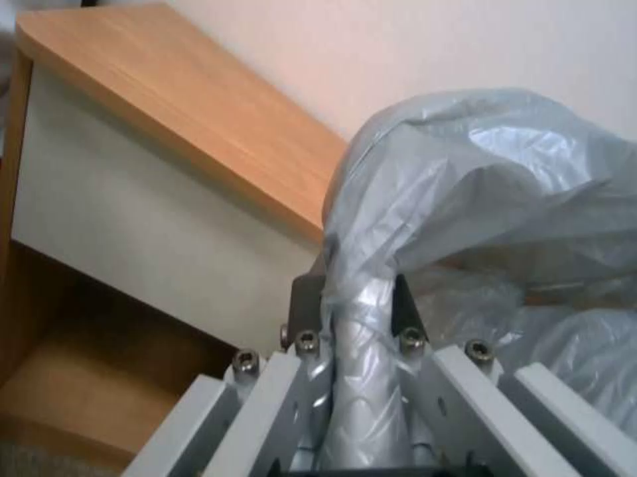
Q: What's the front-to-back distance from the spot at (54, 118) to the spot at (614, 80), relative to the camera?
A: 36.0 cm
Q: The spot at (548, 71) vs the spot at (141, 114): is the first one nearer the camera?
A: nope
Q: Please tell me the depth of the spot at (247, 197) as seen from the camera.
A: 30.1 cm
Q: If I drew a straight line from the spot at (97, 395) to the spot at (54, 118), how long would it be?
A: 34.0 cm
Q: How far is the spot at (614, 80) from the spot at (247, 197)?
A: 76.6 cm
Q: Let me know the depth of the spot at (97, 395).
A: 47.9 cm
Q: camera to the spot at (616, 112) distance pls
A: 66.5 cm
